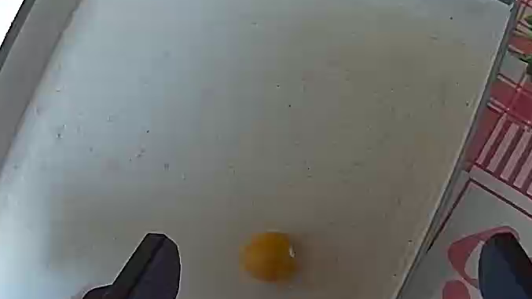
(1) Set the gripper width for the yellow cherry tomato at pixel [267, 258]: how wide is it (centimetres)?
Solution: I'd put it at 2.1cm.
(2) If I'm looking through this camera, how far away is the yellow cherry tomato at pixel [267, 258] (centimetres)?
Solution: Somewhere near 17.9cm.
